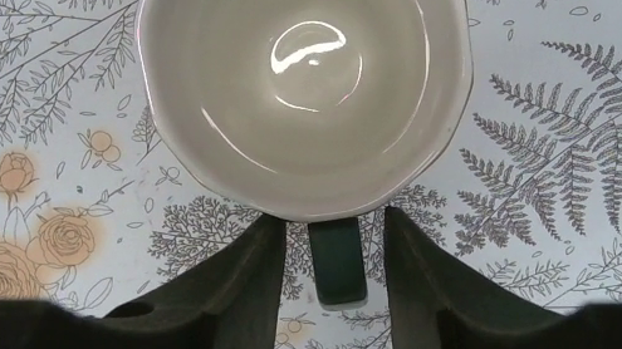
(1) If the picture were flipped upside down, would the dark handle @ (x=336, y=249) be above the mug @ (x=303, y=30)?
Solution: yes
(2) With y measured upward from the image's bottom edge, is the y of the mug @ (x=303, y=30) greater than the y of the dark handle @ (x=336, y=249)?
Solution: yes
